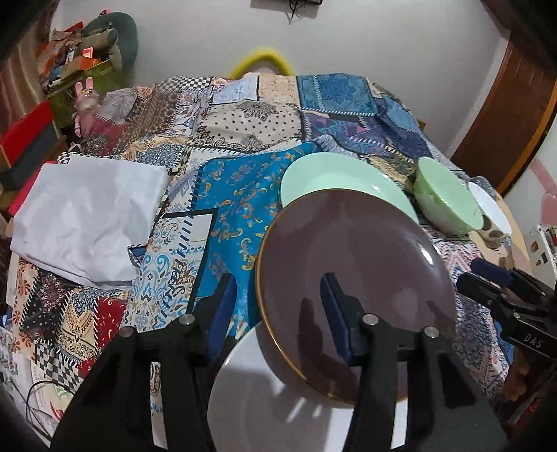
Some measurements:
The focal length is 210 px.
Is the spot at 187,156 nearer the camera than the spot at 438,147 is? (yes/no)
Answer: yes
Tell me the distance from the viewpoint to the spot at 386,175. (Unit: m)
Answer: 0.297 m
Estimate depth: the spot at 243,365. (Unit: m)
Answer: 0.113 m
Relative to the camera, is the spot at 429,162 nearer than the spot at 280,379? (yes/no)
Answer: no
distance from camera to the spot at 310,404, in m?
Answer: 0.109 m
